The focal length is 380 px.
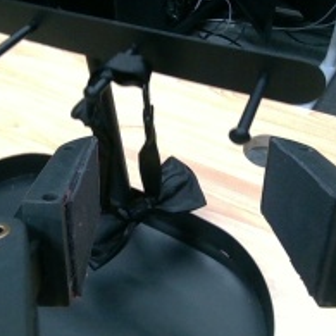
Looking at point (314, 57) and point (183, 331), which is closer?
point (183, 331)

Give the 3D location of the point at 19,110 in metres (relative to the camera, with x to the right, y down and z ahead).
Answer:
(-0.187, -0.072, 0.460)

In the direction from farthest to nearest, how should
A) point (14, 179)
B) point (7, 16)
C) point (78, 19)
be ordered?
point (14, 179)
point (7, 16)
point (78, 19)

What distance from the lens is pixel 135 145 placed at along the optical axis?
408 millimetres

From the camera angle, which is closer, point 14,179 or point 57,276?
point 57,276

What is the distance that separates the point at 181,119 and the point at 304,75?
0.894ft

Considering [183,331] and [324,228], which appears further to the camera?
[183,331]

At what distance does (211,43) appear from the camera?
6.63 inches

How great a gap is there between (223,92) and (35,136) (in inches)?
9.11

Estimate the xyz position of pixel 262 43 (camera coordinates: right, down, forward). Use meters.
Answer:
(0.436, -0.575, 1.729)

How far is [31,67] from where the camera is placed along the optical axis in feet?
1.74

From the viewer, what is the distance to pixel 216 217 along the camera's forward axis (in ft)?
1.10

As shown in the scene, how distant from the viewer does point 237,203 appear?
0.34m

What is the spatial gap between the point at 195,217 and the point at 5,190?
0.20 metres

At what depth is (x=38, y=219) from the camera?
2.81 inches

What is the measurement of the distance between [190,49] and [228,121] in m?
0.26

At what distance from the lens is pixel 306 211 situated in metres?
0.08

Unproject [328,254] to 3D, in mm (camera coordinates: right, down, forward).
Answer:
(32, 17, 77)

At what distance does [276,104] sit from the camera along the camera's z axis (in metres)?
0.44

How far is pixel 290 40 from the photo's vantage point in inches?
69.68

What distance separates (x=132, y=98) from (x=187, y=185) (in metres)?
0.21

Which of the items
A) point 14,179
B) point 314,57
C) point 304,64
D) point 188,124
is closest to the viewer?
point 304,64

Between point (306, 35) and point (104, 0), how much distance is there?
96.3 centimetres
